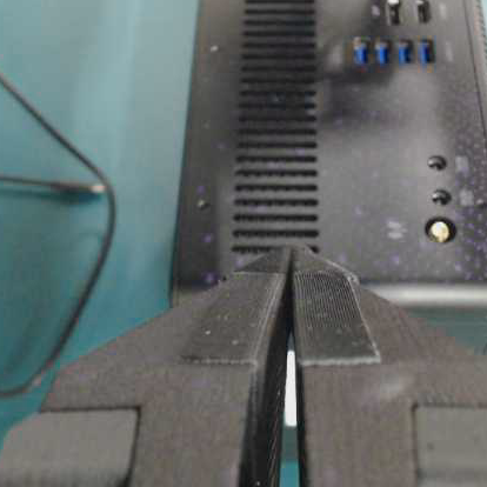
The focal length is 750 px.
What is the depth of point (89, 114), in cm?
55.4
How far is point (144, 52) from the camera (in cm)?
58.9
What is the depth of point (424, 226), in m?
0.28
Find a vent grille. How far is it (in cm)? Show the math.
Pixel: (278, 131)
Edges: (239, 108), (315, 108)
Span in the image = 315 − 239 = 76 px
Physical span ≈ 3.1 cm
Distance from the camera = focal length × physical span ÷ span in the image = 750 × 3.1 ÷ 76 = 30.6 cm
